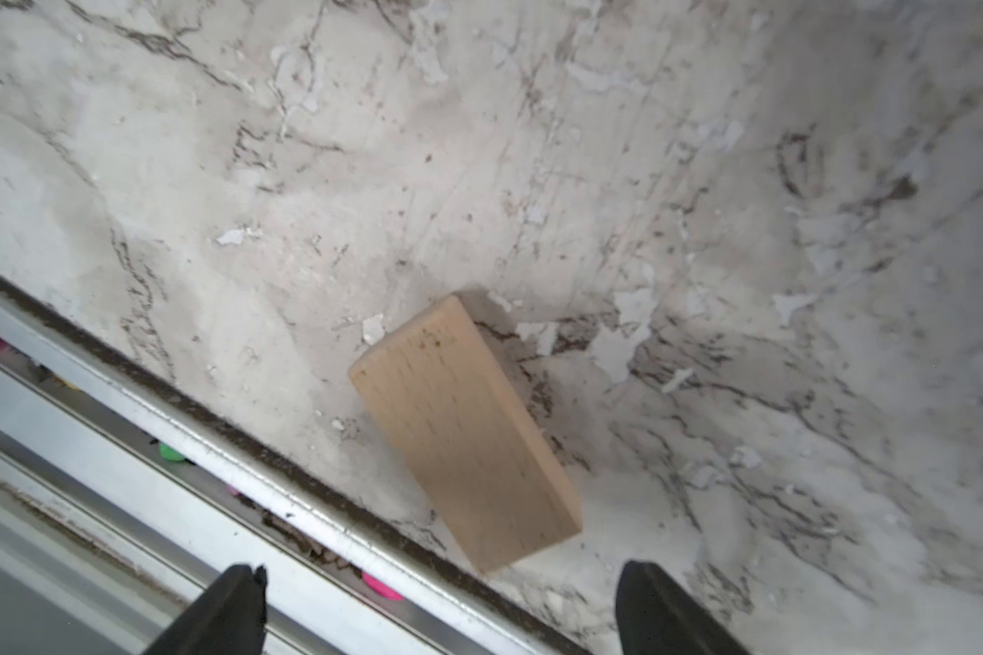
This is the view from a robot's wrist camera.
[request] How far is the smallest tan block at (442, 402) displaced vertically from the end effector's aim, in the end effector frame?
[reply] 2.7cm up
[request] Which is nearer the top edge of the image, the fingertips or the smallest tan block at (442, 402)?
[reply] the smallest tan block at (442, 402)
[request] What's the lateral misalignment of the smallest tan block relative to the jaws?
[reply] 0.2cm to the right
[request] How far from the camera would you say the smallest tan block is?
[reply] 10.5cm
